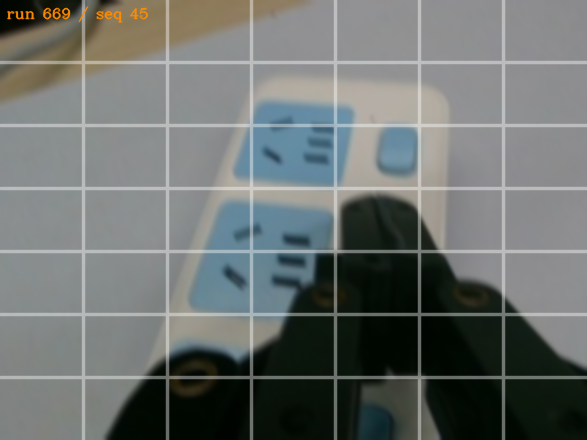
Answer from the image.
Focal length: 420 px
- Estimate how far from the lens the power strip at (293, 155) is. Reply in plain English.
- The depth at the power strip at (293, 155) is 5.1 inches.
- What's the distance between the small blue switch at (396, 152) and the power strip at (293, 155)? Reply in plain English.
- Between the small blue switch at (396, 152) and the power strip at (293, 155), the distance is 1.3 inches.
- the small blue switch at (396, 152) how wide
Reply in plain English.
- Edge to edge, the small blue switch at (396, 152) spans 0.5 inches.
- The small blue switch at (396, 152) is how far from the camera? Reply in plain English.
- The small blue switch at (396, 152) has a depth from the camera of 5.0 inches.
